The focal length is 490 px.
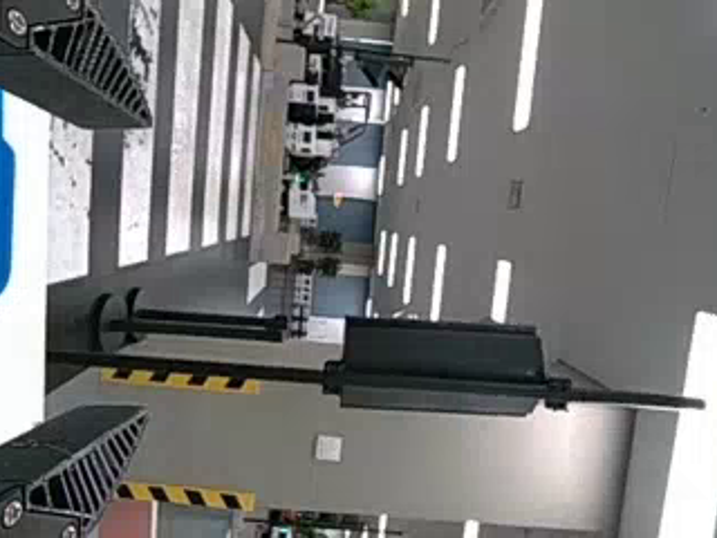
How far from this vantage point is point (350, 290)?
11642 mm

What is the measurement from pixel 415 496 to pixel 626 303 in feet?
4.99

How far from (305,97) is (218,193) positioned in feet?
16.73

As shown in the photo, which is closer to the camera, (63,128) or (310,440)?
(63,128)

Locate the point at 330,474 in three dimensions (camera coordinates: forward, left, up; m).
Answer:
(2.455, 0.145, -1.042)

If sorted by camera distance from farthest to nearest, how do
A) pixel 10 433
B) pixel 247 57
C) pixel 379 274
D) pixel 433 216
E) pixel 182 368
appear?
pixel 379 274
pixel 433 216
pixel 247 57
pixel 182 368
pixel 10 433

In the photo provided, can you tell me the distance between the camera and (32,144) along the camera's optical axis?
500 mm

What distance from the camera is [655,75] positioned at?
2627mm

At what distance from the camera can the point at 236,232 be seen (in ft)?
18.20

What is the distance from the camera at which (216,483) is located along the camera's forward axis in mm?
2416

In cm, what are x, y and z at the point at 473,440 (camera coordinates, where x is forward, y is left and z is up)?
(249.1, -57.9, -86.9)

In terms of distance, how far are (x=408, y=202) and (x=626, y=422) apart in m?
6.74

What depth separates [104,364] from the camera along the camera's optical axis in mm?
1591

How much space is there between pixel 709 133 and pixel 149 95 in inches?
108.76

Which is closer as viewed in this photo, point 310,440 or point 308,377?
point 308,377

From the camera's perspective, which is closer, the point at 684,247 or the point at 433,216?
the point at 684,247

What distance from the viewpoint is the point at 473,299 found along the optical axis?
203.97 inches

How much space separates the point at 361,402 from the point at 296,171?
8467 millimetres

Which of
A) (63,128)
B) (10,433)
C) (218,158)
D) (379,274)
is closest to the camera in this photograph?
(10,433)

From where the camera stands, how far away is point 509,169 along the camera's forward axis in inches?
181.32

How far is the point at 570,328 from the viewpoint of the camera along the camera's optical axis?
3258 mm

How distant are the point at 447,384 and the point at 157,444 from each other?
1.57 metres

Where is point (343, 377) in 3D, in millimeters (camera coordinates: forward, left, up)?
(1640, 52, -367)
